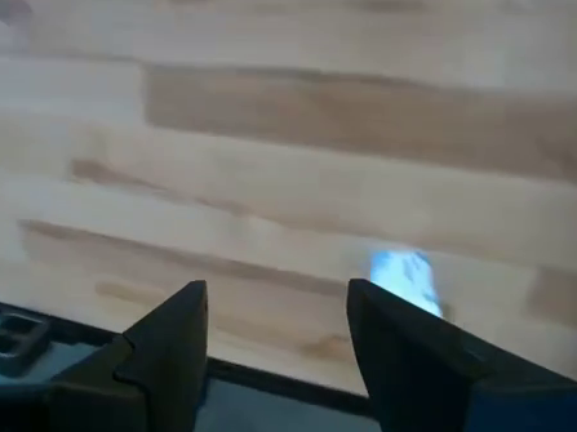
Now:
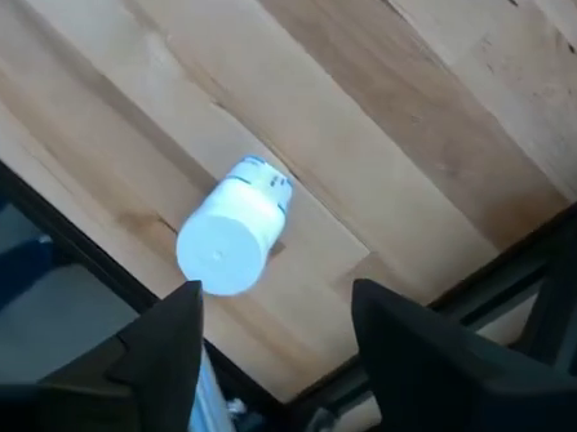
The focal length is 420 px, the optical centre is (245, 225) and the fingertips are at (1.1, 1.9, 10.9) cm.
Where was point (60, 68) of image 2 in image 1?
[202, 273]
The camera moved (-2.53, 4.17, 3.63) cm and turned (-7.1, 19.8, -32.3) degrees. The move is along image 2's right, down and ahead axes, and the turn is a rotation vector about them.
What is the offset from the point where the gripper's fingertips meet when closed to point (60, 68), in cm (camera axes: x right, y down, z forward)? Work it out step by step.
Same point in image 1: (202, 273)
Lens distortion: small
Corrected for the turn = (202, 273) rotated by (7.1, -19.8, 32.3) degrees = (45, 149)
Parallax in y = 149 - 68 = 81 px
Pixels from centre = 149 - 225 = -76 px
Depth = (focal length × move down - pixels from centre × move ahead) / parallax = (420 × 4.17 - (-76) × 3.63) / 81 = (1751.4 - (-275.88)) / 81 = 2027.28 / 81 = 25.0 cm
Right of the camera = (x - centre x) × depth / focal length = (60 - 245) × 25.0 / 420 = -11.0 cm
Down from the camera = (y - centre y) × depth / focal length = (68 - 225) × 25.0 / 420 = -9.3 cm
Offset = (right, down, depth) - fingertips = (-11.0, -9.3, 25.0) - (1.1, 1.9, 10.9) = (-12.1, -11.2, 14.1) cm
Would the fingertips close on that exact spot? no
